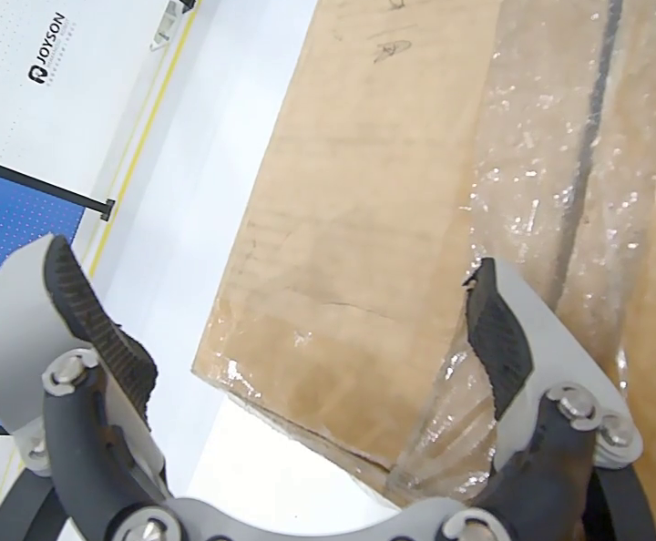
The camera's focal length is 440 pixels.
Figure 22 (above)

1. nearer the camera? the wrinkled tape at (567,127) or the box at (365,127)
The wrinkled tape
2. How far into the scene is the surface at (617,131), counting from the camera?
4.1 inches
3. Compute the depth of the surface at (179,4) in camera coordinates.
104.5 inches
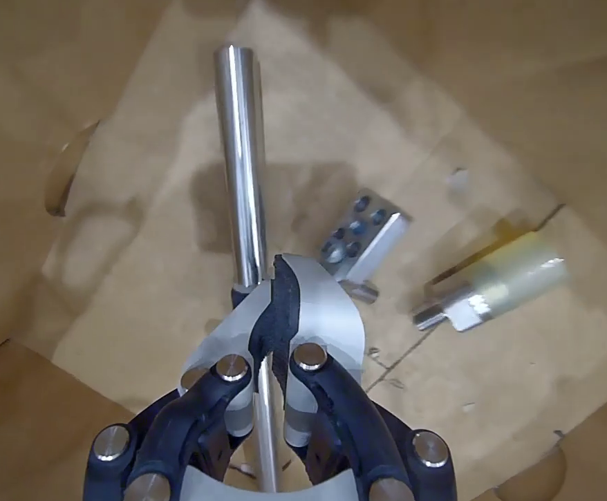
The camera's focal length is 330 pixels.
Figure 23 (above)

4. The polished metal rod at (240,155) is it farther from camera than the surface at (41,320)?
No
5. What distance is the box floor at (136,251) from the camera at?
5.8 inches
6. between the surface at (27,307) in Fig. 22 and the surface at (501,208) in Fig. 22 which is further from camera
The surface at (501,208) in Fig. 22
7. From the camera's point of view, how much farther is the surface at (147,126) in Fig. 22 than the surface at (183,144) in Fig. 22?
17.5 inches
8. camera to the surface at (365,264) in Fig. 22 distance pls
5.1 inches
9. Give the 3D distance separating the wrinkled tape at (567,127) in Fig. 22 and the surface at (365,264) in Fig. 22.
2.5 inches
